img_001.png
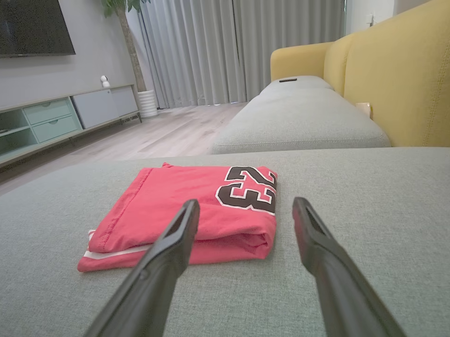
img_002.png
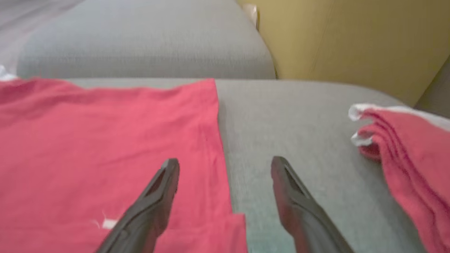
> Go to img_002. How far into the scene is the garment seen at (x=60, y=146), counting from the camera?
Approximately 17.9 centimetres.
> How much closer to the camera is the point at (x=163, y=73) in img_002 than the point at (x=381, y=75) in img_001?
31.3 centimetres.
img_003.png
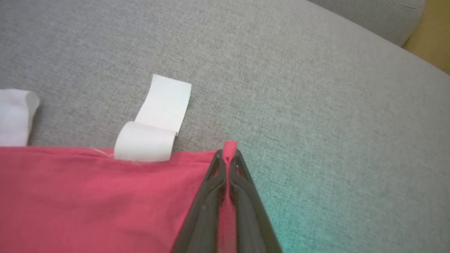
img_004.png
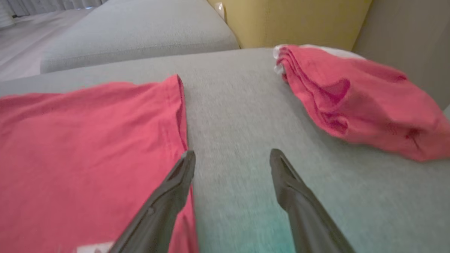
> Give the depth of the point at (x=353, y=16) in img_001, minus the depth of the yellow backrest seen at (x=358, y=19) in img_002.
216.1 centimetres.
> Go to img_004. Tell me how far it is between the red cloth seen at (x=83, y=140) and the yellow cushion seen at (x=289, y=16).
Approximately 48.2 centimetres.
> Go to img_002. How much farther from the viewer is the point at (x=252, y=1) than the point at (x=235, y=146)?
Approximately 66.4 centimetres.
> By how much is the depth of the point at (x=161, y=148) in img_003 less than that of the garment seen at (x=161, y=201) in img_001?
18.5 centimetres.
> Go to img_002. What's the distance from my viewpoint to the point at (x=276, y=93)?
Approximately 30.2 centimetres.
